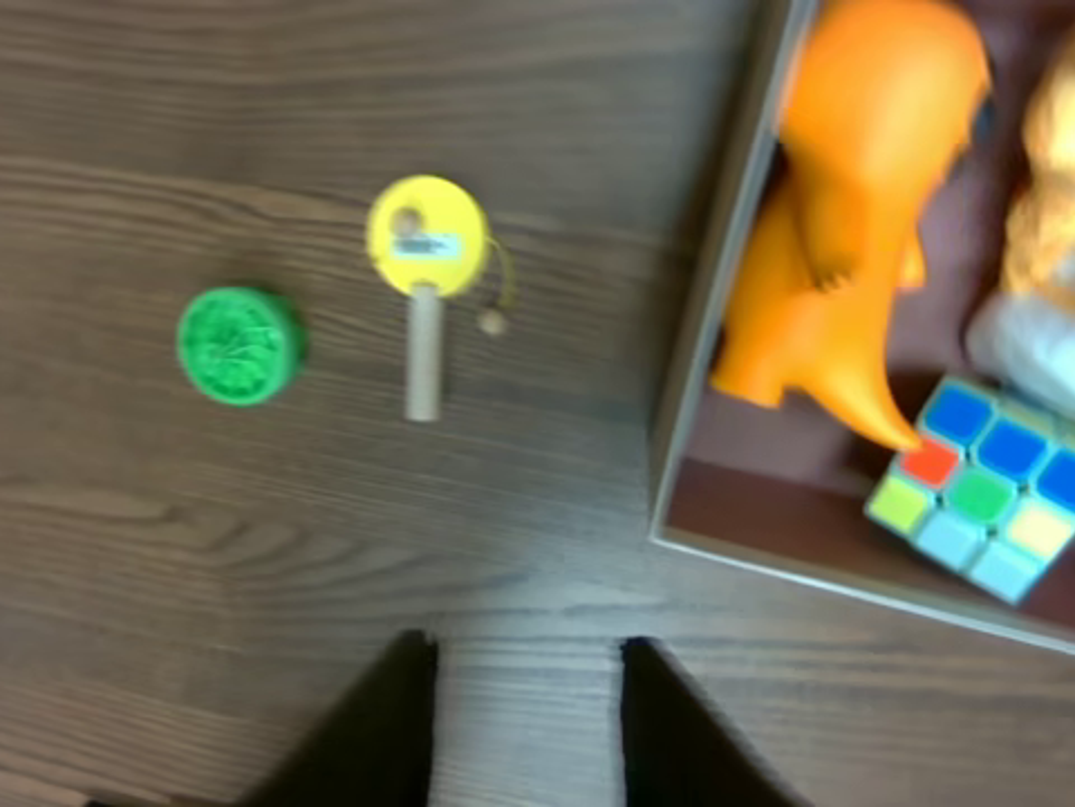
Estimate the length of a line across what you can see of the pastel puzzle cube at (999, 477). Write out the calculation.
Physical span ≈ 6.2 cm
Opposite edges: (946, 565), (1041, 408)
Span in pixels = √((1041 - 946)² + (565 - 408)²) = 184 px
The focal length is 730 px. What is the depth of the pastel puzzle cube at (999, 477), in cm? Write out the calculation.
Distance from the camera = focal length · physical span / span in pixels = 730 · 6.2 / 184 = 24.6 cm
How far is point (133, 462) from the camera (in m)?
0.36
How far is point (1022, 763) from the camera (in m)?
0.34
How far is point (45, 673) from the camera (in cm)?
41.1
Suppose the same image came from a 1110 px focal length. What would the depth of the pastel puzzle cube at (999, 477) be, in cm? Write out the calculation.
Distance from the camera = focal length · physical span / span in pixels = 1110 · 6.2 / 184 = 37.4 cm
